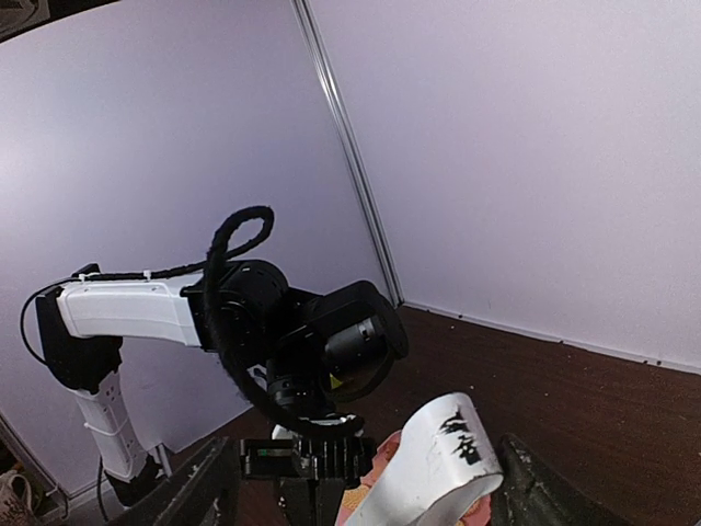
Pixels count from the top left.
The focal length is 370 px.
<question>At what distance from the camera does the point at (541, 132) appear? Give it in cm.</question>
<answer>About 53.3 cm</answer>
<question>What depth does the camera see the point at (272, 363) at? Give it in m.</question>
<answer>About 0.302 m</answer>
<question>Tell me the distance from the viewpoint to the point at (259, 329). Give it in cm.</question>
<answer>About 27.7 cm</answer>
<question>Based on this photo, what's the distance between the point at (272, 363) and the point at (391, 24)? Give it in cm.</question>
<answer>About 68.9 cm</answer>
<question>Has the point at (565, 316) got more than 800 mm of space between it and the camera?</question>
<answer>No</answer>
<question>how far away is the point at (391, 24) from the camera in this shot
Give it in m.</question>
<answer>About 0.658 m</answer>
